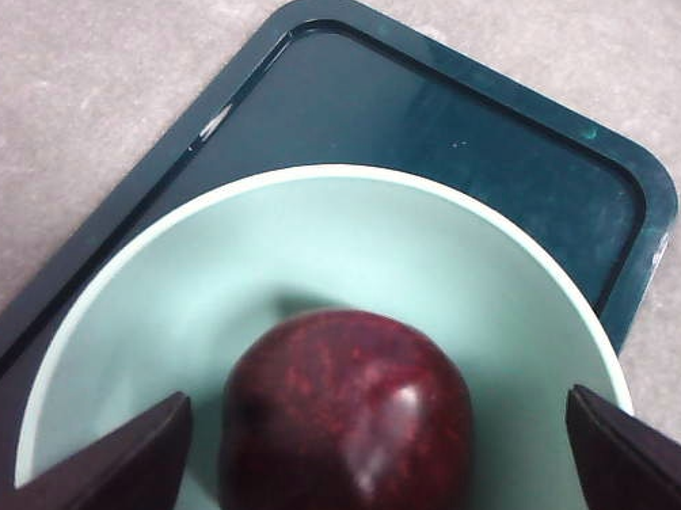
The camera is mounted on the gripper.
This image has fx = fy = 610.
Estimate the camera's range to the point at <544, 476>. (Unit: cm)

14.2 cm.

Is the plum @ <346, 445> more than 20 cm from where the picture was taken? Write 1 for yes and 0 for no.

0

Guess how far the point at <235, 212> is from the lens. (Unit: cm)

14.4 cm.

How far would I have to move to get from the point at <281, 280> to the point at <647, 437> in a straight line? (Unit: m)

0.098 m.

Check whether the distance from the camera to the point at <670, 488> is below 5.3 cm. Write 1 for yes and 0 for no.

0

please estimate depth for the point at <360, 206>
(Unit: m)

0.153 m.

